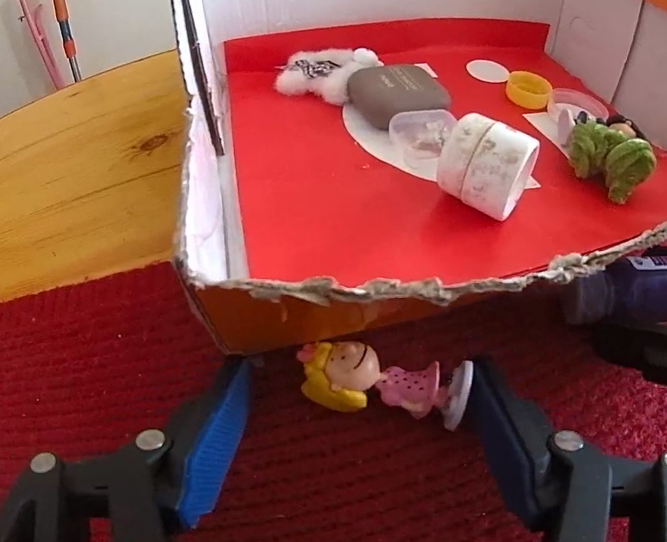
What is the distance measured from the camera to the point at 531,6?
0.235 metres

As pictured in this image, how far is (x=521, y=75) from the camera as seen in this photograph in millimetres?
220

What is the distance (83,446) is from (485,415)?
12.7 cm

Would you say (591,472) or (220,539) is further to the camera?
(220,539)

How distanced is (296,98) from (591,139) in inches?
6.41

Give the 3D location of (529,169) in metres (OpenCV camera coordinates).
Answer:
(0.082, -0.043, 0.150)

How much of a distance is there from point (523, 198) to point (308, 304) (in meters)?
0.118

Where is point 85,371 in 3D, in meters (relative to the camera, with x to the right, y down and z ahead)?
(-0.092, 0.037, 0.124)

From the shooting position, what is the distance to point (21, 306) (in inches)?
5.57

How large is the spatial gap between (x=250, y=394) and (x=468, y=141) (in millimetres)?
114

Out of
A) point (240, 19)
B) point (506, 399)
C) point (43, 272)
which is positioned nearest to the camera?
point (506, 399)

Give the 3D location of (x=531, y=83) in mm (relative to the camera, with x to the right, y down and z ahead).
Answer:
(130, -125, 221)

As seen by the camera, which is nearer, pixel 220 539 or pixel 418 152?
pixel 220 539

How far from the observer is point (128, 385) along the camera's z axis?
4.76 inches

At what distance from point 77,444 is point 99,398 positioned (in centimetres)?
1.9

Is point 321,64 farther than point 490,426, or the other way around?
point 321,64

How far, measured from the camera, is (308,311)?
99 mm

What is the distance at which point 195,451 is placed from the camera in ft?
0.249

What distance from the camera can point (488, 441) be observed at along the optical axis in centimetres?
9.0

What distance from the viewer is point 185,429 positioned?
0.082 m

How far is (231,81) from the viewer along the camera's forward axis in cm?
23.2

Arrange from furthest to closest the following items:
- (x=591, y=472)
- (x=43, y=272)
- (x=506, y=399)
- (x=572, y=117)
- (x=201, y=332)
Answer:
(x=572, y=117) → (x=43, y=272) → (x=201, y=332) → (x=506, y=399) → (x=591, y=472)

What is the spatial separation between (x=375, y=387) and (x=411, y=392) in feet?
0.035
